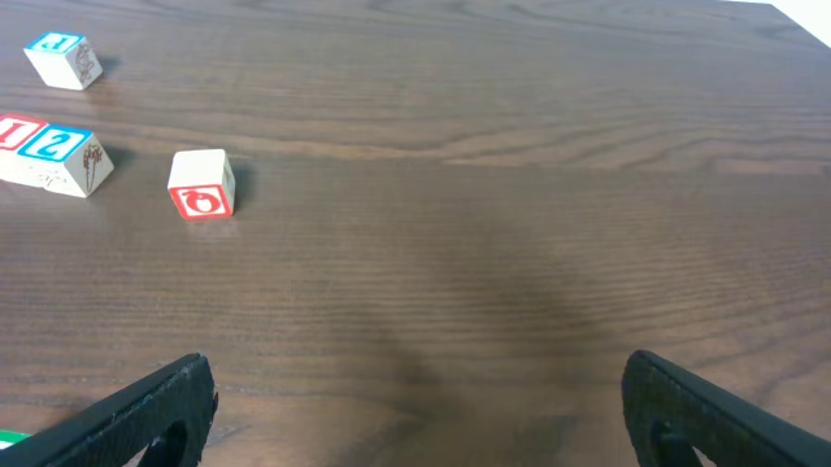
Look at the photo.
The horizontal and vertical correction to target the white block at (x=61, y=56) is 26.1 cm to the left and 6.1 cm up.
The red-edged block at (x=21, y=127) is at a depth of 25.7 cm.
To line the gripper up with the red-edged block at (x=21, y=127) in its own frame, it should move 24.1 cm to the left and 2.3 cm up.
